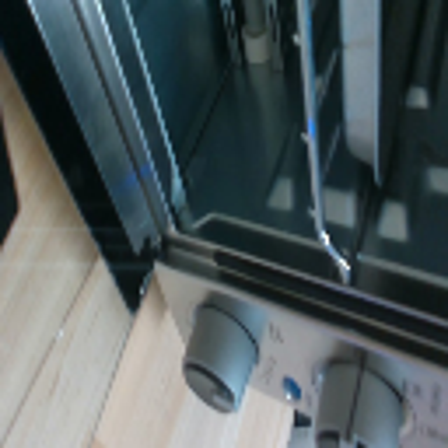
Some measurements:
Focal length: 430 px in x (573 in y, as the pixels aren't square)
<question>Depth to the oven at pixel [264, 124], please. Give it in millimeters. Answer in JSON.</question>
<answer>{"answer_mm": 209}</answer>
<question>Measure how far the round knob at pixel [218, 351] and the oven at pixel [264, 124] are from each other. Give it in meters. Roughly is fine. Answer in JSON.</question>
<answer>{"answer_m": 0.08}</answer>
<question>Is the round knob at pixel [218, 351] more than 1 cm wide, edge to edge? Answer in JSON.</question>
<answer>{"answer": true}</answer>
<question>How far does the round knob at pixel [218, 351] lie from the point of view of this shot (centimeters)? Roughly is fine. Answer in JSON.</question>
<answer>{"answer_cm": 19}</answer>
